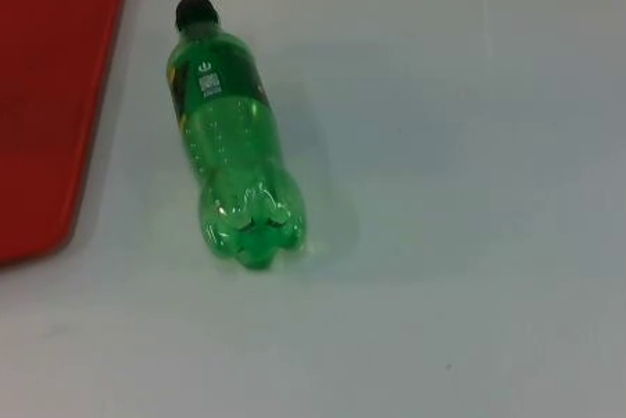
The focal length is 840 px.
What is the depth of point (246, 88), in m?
0.526
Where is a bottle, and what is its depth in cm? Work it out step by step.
Pixel: (250, 199)
Edges: (187, 145), (272, 116)
Size in the image = sqrt((272 - 187)**2 + (145 - 116)**2) = 90 px
Actual size ~ 5.5 cm
Depth = focal length * actual size / size in the image = 840 * 5.5 / 90 = 51.3 cm
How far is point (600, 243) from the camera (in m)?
0.515
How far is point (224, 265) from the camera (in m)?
0.507
